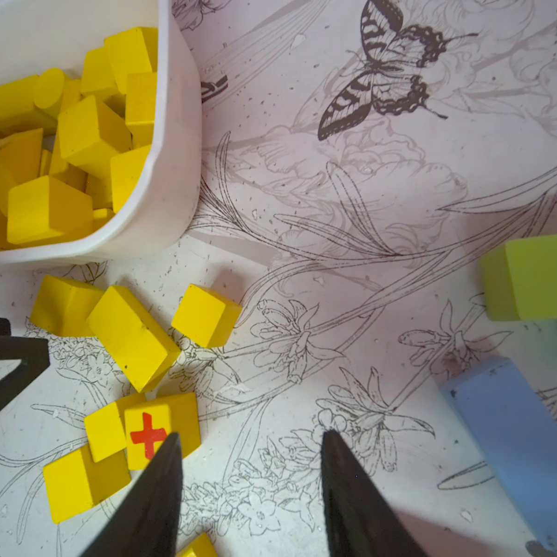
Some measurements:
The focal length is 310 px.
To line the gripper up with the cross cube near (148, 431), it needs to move 54 mm left.
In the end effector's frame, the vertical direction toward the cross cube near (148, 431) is down.
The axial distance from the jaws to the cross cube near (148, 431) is 49 mm.
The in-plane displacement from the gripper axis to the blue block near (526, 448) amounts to 109 mm right and 26 mm down.
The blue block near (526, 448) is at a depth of 125 mm.
